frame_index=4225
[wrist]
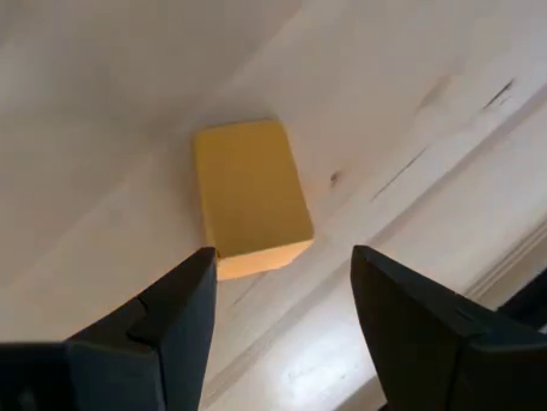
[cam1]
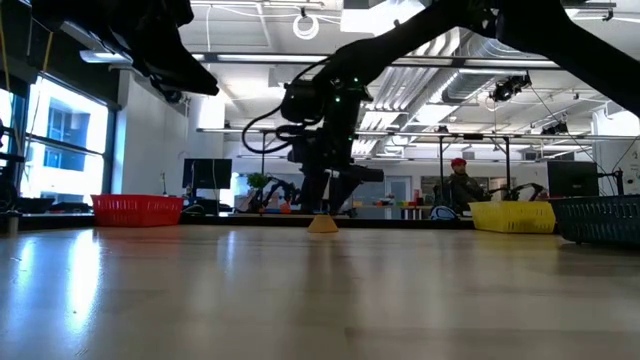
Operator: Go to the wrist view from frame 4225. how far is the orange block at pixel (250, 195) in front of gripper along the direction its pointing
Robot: Around 16 mm.
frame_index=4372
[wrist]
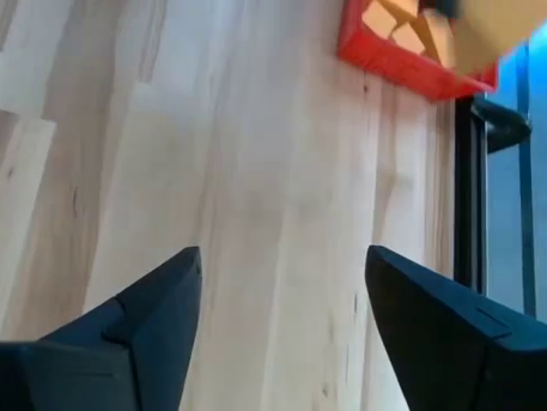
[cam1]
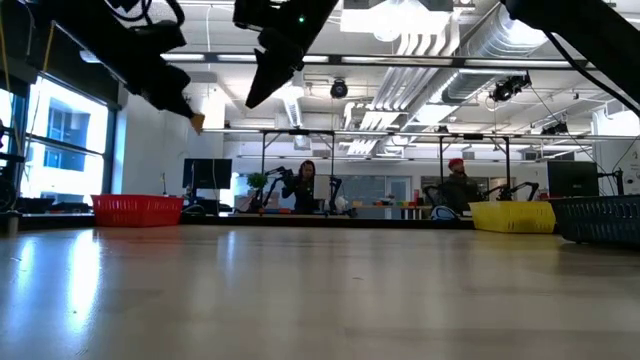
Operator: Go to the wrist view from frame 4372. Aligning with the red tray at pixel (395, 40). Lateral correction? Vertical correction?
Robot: Right 120 mm; up 66 mm.
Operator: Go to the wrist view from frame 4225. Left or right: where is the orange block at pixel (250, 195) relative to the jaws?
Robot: Left.
